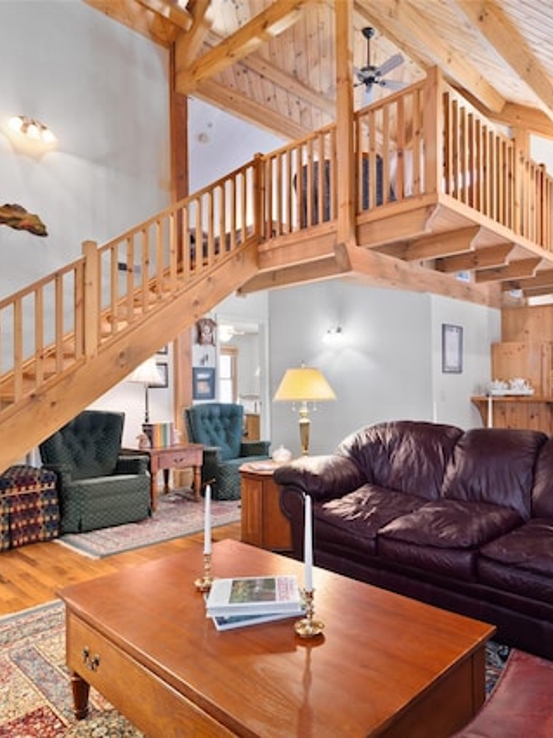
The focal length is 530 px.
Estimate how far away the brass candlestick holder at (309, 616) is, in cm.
152.1
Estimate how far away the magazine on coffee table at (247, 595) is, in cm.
167.1
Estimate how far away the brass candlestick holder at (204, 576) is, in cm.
185.6
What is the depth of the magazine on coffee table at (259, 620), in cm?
160.0
